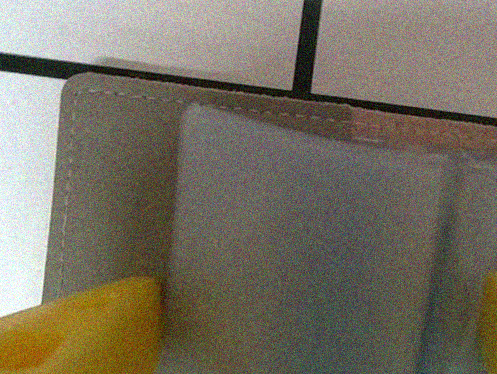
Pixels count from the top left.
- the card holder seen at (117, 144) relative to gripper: 40 mm left; 27 mm up; 15 mm forward
